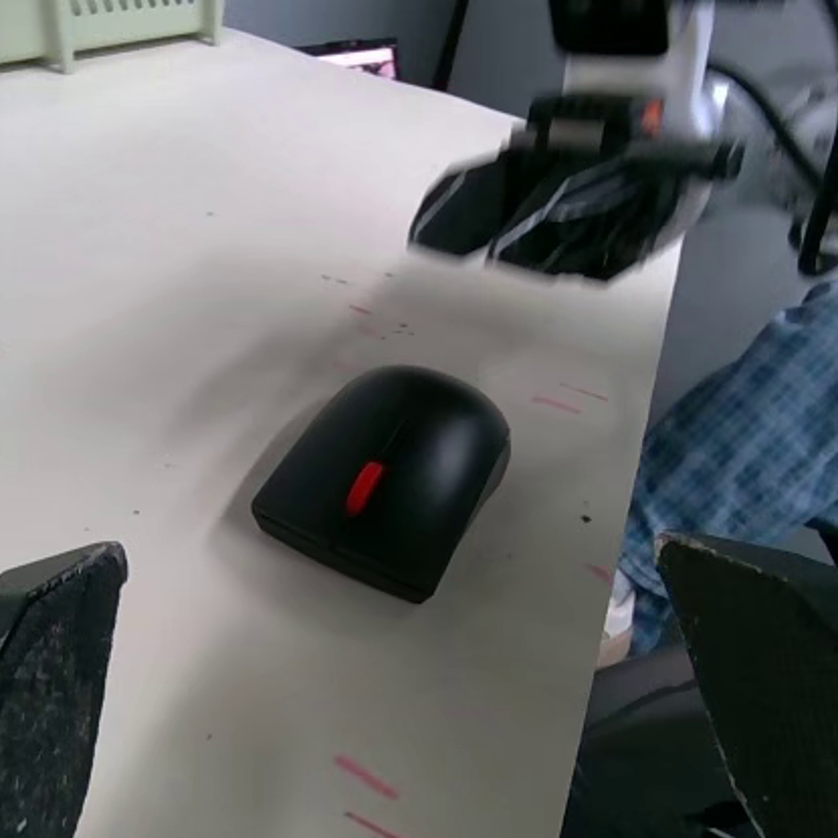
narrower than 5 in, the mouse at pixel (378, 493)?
yes
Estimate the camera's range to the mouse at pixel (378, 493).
The depth is 22.7 cm.
